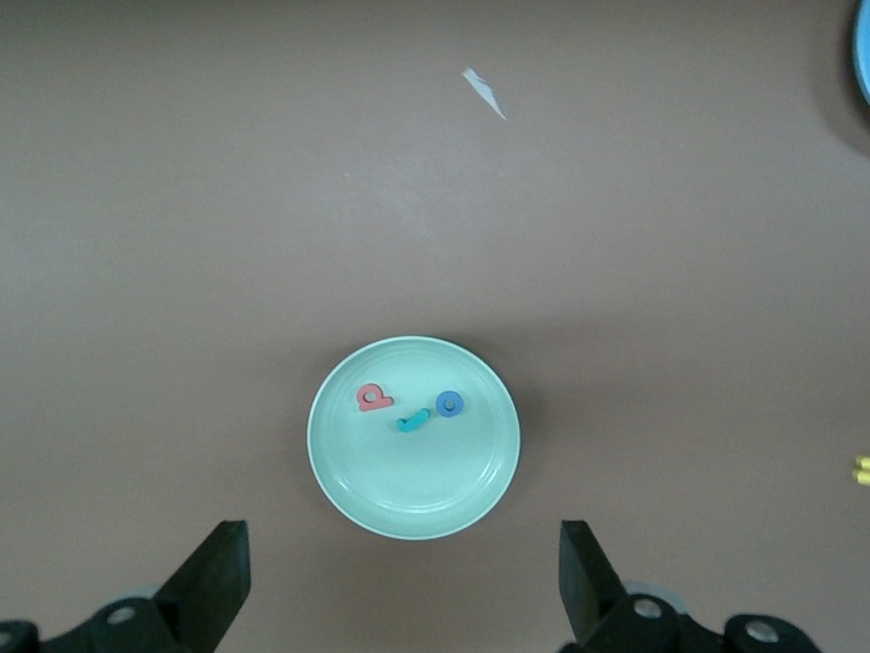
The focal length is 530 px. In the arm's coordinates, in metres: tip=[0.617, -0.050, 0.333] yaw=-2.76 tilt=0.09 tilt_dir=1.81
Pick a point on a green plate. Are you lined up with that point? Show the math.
Green plate: pixel (415, 475)
Spot straight below the gripper: (432, 338)
Error right in the picture ≈ -0.020 m
Error up in the picture ≈ -0.139 m
Picture right, in the arm's axes = (cos(yaw), sin(yaw)) = (cos(-2.76), sin(-2.76)) = (-0.928, -0.372)
Picture up, in the arm's axes = (-sin(yaw), cos(yaw)) = (0.372, -0.928)
Move = error right × picture right + error up × picture up = -0.020 × (-0.928, -0.372) + (-0.139) × (0.372, -0.928) = (-0.033, 0.136) m
Goal = tip + move = (0.617, -0.050) + (-0.033, 0.136) = (0.584, 0.086) m
Distance to move = √((-0.033)² + 0.136²) = 0.140 m
Lined up (within 0.02 m)? 0.140 ≥ 0.02, so no
